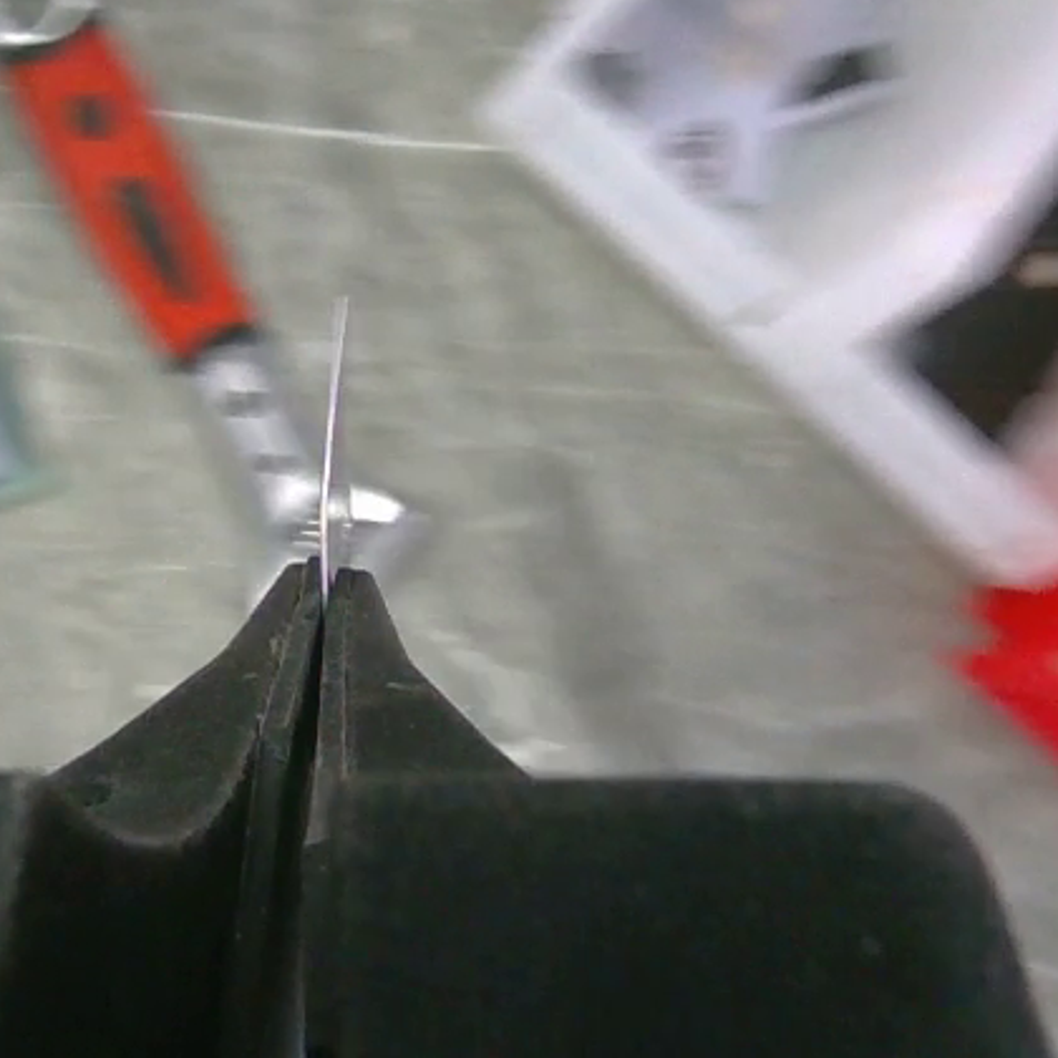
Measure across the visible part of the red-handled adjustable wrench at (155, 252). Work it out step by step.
True size ≈ 3.4 cm
Edges: (110, 276), (211, 224)
Size in the image = sqrt((211 - 110)^2 + (276 - 224)^2) = 114 px
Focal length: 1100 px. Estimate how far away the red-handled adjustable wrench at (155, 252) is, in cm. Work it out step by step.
Distance from the camera = focal length * true size / size in the image = 1100 * 3.4 / 114 = 32.8 cm
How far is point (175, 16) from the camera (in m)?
0.338
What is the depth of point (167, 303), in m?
0.330
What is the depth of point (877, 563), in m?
0.393
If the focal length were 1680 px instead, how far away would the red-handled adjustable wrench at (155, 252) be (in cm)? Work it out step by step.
Distance from the camera = focal length * true size / size in the image = 1680 * 3.4 / 114 = 50.1 cm
